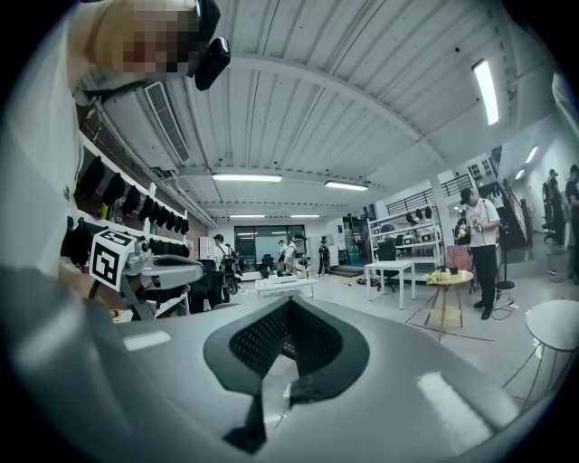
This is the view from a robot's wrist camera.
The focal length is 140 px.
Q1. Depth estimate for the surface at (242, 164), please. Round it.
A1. approx. 240 centimeters

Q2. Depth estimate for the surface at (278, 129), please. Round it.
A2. approx. 170 centimeters

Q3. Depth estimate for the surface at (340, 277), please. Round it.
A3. approx. 492 centimeters

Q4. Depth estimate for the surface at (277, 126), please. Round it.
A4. approx. 163 centimeters

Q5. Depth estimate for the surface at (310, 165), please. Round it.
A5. approx. 264 centimeters

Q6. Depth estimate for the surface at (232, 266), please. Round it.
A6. approx. 268 centimeters

